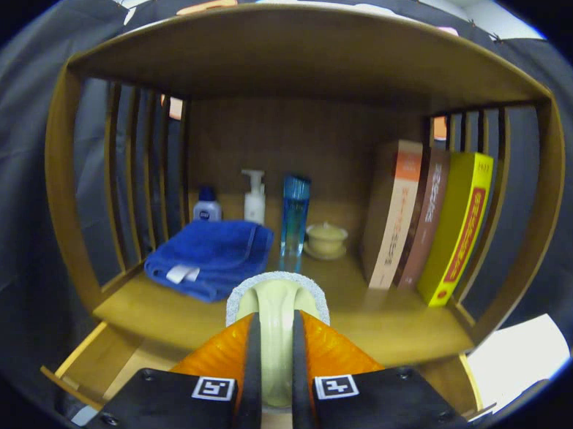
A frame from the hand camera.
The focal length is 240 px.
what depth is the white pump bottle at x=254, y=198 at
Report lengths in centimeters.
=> Looks like 50.1 centimeters.
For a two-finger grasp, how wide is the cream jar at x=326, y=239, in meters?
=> Something like 0.085 meters.
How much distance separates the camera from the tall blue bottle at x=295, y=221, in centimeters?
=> Close to 49.3 centimeters.
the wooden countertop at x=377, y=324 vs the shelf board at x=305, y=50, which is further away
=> The wooden countertop.
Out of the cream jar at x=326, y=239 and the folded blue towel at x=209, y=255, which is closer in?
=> The closer one is the folded blue towel.
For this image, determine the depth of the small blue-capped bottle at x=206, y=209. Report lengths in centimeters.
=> I'd estimate 51.2 centimeters.
